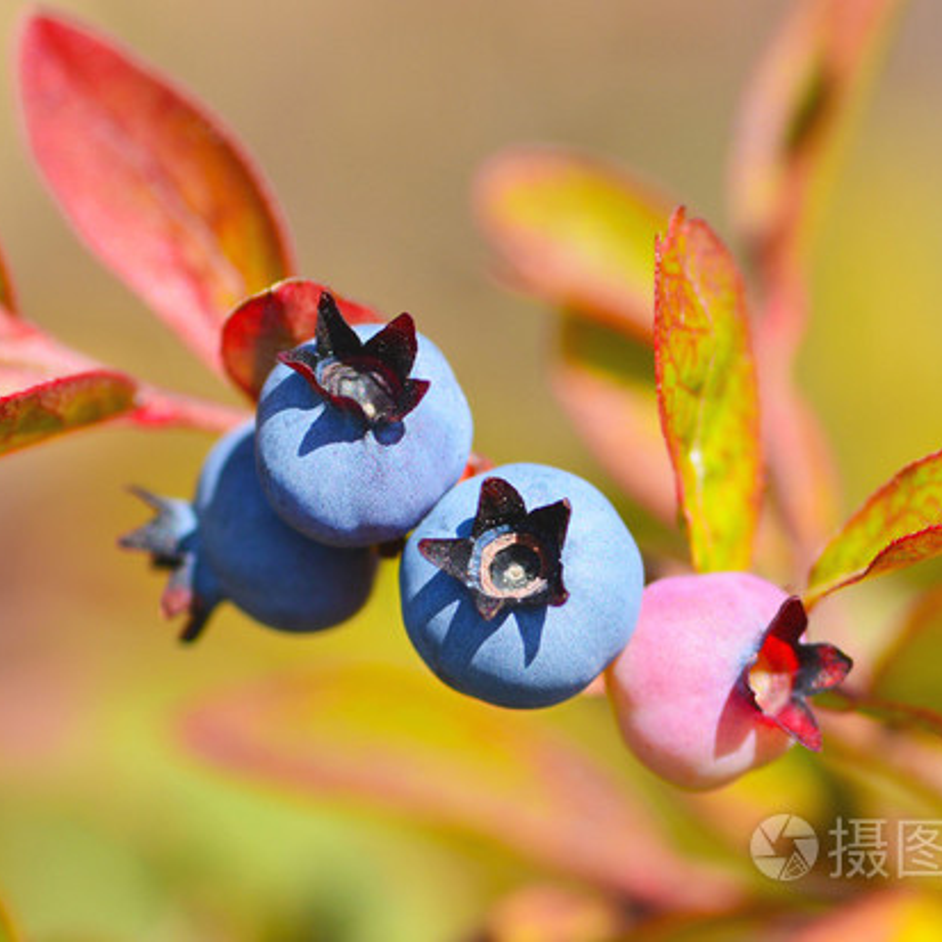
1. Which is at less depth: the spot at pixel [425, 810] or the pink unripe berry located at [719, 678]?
the pink unripe berry located at [719, 678]
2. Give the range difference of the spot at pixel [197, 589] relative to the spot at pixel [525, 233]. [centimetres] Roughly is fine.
-4 centimetres
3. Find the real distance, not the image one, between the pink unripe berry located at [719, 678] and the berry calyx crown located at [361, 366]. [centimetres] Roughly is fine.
2 centimetres
